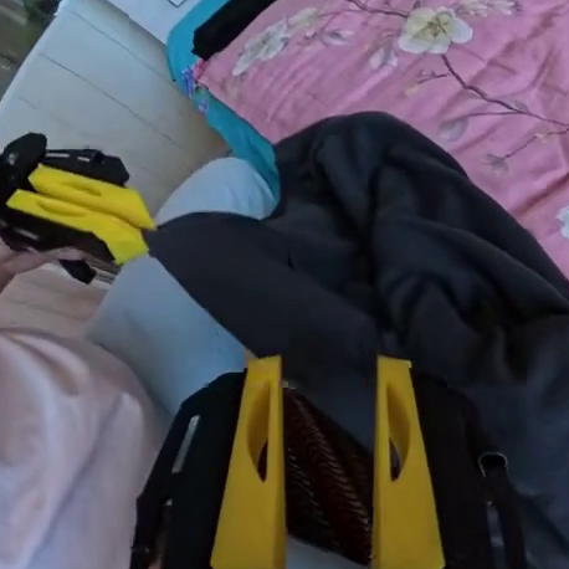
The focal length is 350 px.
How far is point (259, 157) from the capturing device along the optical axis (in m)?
0.463

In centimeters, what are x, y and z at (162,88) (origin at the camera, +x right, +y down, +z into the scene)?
(-45.7, -73.0, 118.0)

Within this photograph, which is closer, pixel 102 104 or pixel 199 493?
pixel 199 493

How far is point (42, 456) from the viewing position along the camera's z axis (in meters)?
0.134

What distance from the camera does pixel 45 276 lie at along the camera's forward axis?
1.320 meters

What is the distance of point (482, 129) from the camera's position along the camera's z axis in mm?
238

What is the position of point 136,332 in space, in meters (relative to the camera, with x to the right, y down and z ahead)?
(-0.142, 0.040, 0.317)

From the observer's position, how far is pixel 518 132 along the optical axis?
0.719 feet

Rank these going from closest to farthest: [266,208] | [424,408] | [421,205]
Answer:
1. [424,408]
2. [421,205]
3. [266,208]

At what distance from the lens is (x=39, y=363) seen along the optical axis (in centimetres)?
17.5

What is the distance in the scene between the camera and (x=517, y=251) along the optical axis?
183mm

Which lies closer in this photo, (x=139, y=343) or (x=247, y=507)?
(x=247, y=507)

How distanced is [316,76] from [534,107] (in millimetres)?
253

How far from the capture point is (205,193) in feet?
1.375

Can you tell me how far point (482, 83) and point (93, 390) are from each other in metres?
0.371

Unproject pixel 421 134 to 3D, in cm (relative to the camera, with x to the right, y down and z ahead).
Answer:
(10.3, -12.3, 25.5)

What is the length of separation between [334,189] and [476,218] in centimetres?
12.0

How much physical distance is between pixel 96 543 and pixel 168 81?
1.399 metres

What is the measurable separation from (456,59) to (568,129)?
134 mm

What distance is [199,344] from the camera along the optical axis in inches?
13.21

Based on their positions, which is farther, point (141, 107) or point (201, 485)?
point (141, 107)

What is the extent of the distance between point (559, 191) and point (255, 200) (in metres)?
0.329

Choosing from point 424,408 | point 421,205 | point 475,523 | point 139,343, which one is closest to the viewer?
point 475,523
